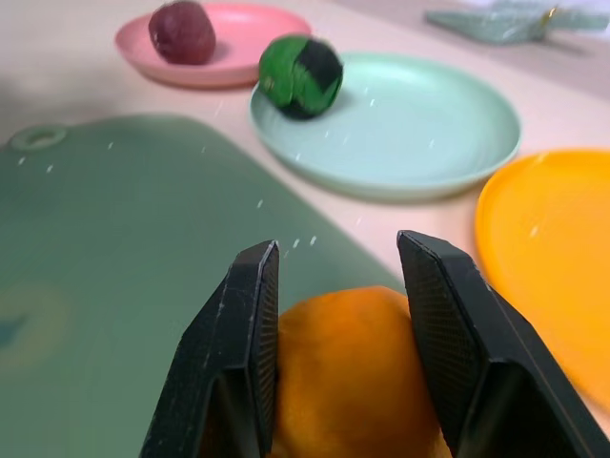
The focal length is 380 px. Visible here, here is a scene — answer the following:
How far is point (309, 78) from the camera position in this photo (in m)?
0.268

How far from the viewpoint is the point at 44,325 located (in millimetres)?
163

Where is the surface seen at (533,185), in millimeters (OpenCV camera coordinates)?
(147, -27, 236)

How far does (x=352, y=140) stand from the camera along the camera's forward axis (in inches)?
10.77

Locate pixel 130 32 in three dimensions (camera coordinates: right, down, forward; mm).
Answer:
(-176, -201, 384)

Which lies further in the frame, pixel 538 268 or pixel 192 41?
pixel 192 41

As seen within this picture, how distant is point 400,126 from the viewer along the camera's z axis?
11.35 inches

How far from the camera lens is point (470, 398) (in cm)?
6.2

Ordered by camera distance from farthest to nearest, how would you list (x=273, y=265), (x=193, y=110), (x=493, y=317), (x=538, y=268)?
(x=193, y=110)
(x=538, y=268)
(x=273, y=265)
(x=493, y=317)

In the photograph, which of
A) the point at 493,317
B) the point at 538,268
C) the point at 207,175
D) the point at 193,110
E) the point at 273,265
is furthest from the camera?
the point at 193,110

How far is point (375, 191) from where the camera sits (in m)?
0.225

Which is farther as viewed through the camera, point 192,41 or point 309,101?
point 192,41

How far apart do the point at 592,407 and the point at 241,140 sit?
0.792 feet

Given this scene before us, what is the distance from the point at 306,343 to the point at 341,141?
0.684 ft

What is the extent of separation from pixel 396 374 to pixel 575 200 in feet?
0.708

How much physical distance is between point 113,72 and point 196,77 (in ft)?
0.313

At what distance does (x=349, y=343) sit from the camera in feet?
0.273

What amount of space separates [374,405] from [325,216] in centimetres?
15.2

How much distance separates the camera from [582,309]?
0.571 ft

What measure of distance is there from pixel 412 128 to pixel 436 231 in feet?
0.357

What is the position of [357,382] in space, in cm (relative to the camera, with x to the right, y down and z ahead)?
(1.2, 3.1, 7.6)

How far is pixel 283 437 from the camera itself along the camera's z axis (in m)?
0.073

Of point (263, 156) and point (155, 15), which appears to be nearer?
point (263, 156)
